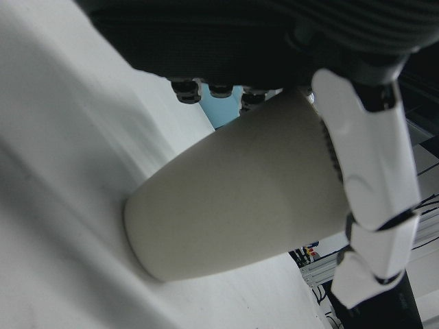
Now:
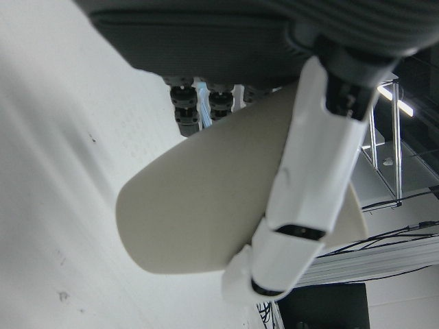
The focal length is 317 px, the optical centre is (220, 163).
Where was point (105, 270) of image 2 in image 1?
[258, 302]
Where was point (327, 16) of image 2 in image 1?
on the gripper
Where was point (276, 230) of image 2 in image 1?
on the gripper
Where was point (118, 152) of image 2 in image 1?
hidden
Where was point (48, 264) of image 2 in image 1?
[242, 309]
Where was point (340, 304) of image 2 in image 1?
hidden
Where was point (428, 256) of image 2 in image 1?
out of view
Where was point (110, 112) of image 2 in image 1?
hidden
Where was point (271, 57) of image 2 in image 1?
on the gripper
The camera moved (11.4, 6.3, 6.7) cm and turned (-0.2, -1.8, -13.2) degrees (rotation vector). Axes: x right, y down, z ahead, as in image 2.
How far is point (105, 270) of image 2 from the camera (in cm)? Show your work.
Same point in image 1: (258, 302)
Lens distortion: small
With the camera's turn undone = (258, 302) rotated by (0.2, 1.8, 13.2) degrees = (235, 307)
Shift in x = 235 - 105 = 130 px
Pixels from centre = 235 - 220 = 15 px
Depth = (focal length * move right - pixels from centre * move ahead) / shift = (317 * 11.4 - 15 * 6.7) / 130 = (3613.8 - 100.5) / 130 = 3513.3 / 130 = 27.0 cm
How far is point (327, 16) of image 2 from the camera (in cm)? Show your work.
Same point in image 1: it moves with the camera, so can't triangulate
Depth: about 5.9 cm
